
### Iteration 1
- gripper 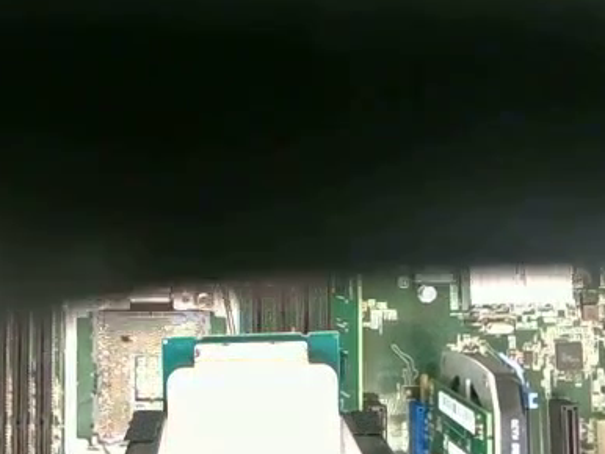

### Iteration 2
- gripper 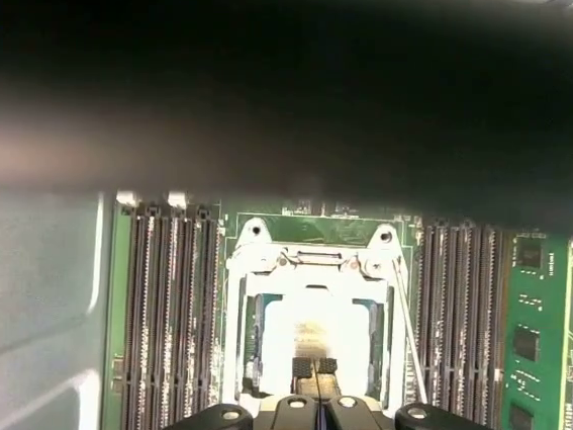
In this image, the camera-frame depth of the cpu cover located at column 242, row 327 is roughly 7 inches.
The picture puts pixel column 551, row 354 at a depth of 5 inches.
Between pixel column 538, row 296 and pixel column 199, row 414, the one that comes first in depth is pixel column 199, row 414.
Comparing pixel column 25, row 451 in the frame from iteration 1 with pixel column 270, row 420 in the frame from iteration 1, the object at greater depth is pixel column 25, row 451 in the frame from iteration 1.
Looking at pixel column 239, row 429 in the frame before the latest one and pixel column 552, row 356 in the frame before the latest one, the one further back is pixel column 552, row 356 in the frame before the latest one.
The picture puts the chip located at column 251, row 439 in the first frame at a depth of 6 inches.
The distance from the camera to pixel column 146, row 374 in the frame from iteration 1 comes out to 10 inches.
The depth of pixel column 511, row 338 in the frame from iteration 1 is 11 inches.
